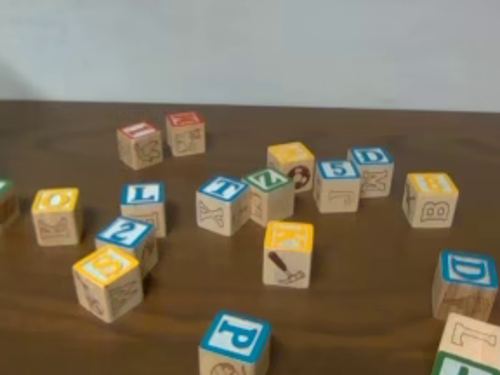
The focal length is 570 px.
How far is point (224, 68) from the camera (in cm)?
60.3
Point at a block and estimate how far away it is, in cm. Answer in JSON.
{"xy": [233, 353], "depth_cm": 27.7}
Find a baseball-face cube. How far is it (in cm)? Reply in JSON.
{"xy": [106, 271], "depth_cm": 33.2}
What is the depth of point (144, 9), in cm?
57.7
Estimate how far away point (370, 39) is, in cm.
57.3
